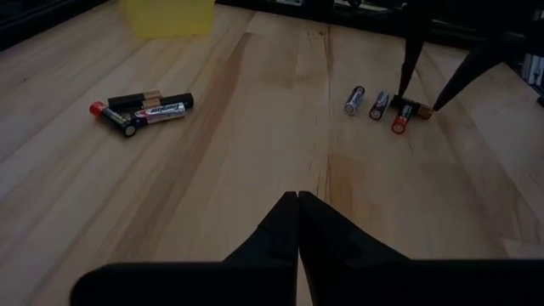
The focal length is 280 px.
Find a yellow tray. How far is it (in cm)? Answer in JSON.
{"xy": [161, 18], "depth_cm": 37.9}
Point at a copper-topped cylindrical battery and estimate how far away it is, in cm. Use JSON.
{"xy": [127, 103], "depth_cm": 26.4}
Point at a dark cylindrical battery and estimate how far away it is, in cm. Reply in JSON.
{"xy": [103, 113], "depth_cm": 24.9}
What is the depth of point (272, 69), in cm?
37.1
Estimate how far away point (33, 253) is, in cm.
16.6
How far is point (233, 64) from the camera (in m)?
0.37
